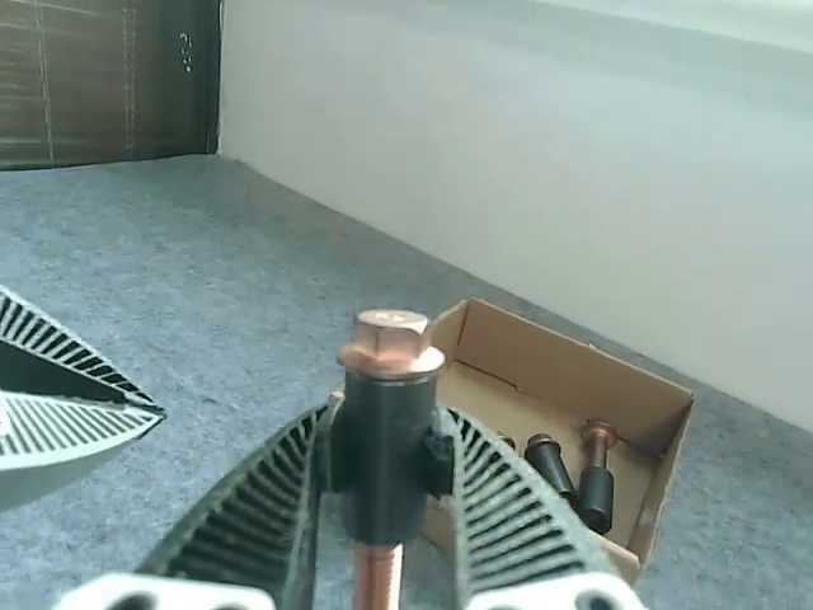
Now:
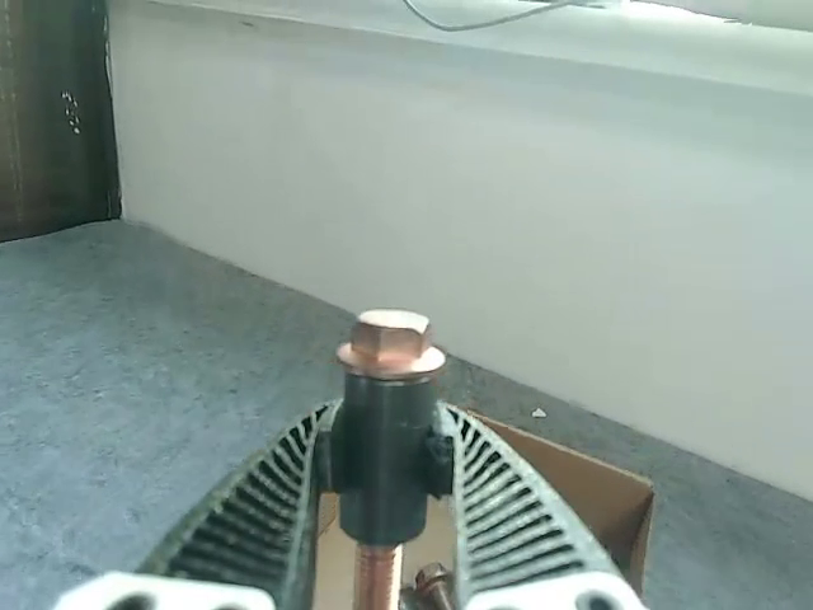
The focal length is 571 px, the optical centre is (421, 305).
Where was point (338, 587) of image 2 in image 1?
hidden
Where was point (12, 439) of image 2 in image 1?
[143, 308]
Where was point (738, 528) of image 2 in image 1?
[767, 454]
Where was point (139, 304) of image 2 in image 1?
[238, 223]
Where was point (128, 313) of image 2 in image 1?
[230, 229]
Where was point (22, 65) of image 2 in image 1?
[147, 3]
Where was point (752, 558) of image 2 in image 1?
[777, 477]
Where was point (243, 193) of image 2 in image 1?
[334, 135]
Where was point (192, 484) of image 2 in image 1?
[293, 358]
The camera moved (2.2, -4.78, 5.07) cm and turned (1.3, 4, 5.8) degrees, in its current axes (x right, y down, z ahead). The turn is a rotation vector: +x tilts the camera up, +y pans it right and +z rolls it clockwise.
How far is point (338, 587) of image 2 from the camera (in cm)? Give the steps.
Match in image 1: hidden, so can't triangulate
Depth ≈ 27.6 cm
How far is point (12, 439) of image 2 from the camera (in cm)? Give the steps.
Match in image 1: (143, 308)
Lens distortion: small
Corrected for the turn = (143, 308) rotated by (-1.3, -4, -5.8) degrees = (94, 353)
Disparity in y = 353 − 439 = -86 px
Pixels from centre = 353 − 305 = 48 px
Depth = (focal length × move down − pixels from centre × move ahead) / disparity = (571 × (-4.78) − 48 × 5.07) / (-86) = (-2729.38 − 243.36) / (-86) = -2972.74 / (-86) = 34.6 cm
